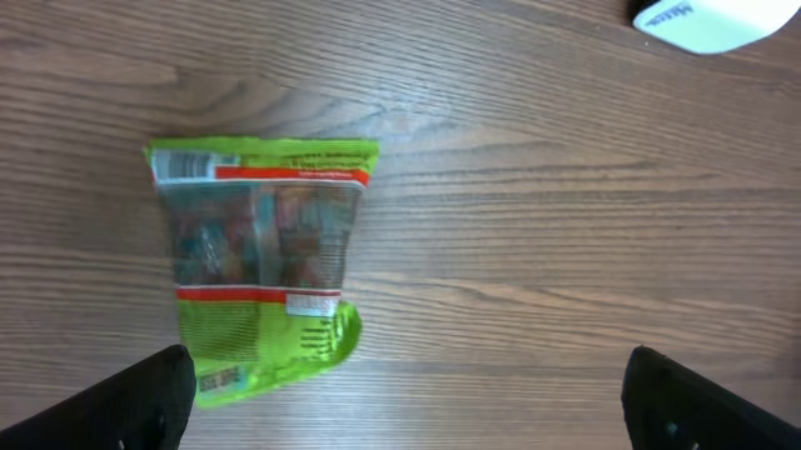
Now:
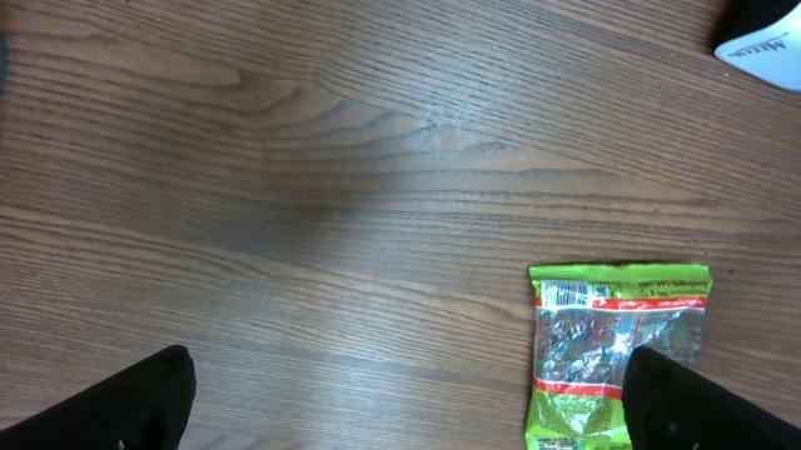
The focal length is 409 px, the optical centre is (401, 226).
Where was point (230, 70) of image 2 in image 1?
[166, 68]
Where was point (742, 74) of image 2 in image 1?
[660, 42]
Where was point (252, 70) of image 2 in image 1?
[190, 67]
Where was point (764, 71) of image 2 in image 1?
[677, 39]
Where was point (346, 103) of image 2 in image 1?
[292, 93]
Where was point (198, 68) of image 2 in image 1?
[131, 68]
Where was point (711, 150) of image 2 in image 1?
[644, 115]
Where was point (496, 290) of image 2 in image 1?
[465, 271]
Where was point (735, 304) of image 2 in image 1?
[686, 259]
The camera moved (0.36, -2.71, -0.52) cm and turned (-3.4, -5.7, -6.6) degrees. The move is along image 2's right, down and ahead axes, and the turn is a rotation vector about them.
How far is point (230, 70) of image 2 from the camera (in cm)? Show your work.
Same point in image 1: (166, 68)
Lens distortion: small
Without the rotation = (166, 68) rotated by (3.4, 5.7, 6.6) degrees = (232, 25)
Shift in y = 25 - 70 = -45 px
Pixels from centre = 25 - 226 = -201 px
Depth = (focal length · move down - pixels from centre · move ahead) / shift = (409 · (-2.71) - (-201) · (-0.52)) / (-45) = (-1108.39 - 104.52) / (-45) = -1212.91 / (-45) = 27.0 cm
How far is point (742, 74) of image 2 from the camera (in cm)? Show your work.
Same point in image 1: (660, 42)
Lens distortion: small
Without the rotation = (660, 42) rotated by (3.4, 5.7, 6.6) degrees = (753, 34)
Shift in y = 34 - 74 = -40 px
Pixels from centre = 34 - 226 = -192 px
Depth = (focal length · move down - pixels from centre · move ahead) / shift = (409 · (-2.71) - (-192) · (-0.52)) / (-40) = (-1108.39 - 99.84) / (-40) = -1208.23 / (-40) = 30.2 cm
